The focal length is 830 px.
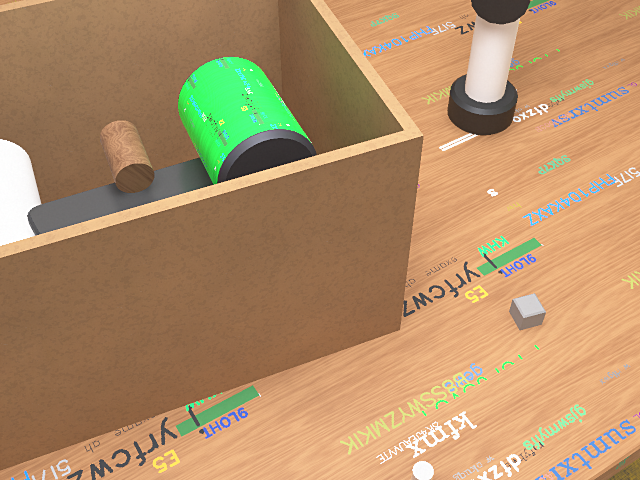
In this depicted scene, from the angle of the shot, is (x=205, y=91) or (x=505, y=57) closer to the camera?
(x=205, y=91)

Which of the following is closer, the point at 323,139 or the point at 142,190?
the point at 142,190

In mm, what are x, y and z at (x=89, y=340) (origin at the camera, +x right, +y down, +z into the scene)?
(-154, 67, 556)

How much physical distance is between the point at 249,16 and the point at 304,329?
0.922ft

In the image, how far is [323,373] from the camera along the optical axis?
67.8 cm

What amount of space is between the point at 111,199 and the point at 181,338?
11.3cm

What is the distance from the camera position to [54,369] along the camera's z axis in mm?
563

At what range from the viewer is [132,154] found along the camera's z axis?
1.949 feet

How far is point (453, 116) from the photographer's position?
869 mm

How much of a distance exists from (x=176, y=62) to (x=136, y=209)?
271 millimetres

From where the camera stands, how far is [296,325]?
25.19 inches

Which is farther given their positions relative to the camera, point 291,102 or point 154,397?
point 291,102

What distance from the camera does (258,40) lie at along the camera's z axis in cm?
74.7

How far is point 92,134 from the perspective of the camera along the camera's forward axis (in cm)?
74.9

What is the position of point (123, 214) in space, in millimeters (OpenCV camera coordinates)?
(-117, -15, 495)

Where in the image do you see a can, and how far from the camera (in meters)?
(239, 120), 0.564 meters

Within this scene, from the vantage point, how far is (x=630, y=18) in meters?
1.007

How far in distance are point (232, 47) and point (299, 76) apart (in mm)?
67
